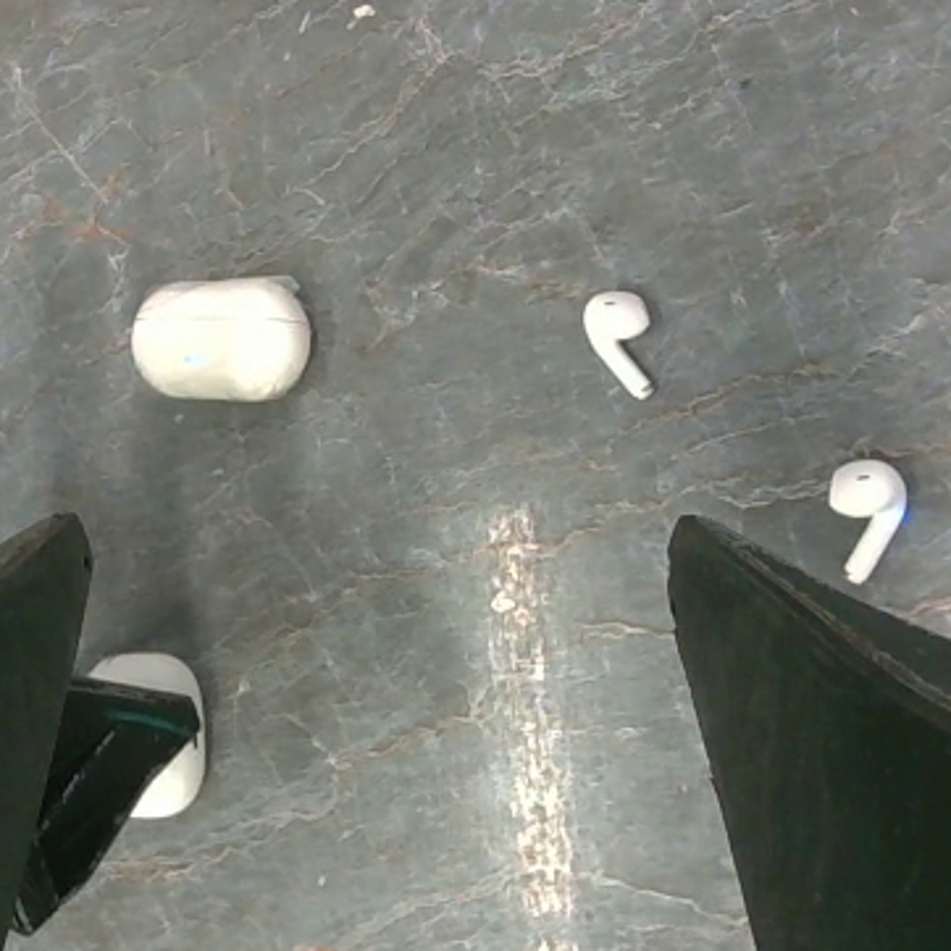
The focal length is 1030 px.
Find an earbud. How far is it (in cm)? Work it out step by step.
Location: (870, 489)
Edge pixels: (868, 461), (868, 576)
Span in pixels = 576 − 461 = 115 px
Actual span ≈ 3.0 cm
Distance from the camera = focal length × actual span / span in pixels = 1030 × 3.0 / 115 = 26.9 cm
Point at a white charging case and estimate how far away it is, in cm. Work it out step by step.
Location: (232, 337)
Edge pixels: (221, 282), (221, 398)
Span in pixels = 398 − 282 = 116 px
Actual span ≈ 3.8 cm
Distance from the camera = focal length × actual span / span in pixels = 1030 × 3.8 / 116 = 33.7 cm
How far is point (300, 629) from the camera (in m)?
0.34
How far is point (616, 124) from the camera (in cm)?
30.9
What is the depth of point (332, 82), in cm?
35.5
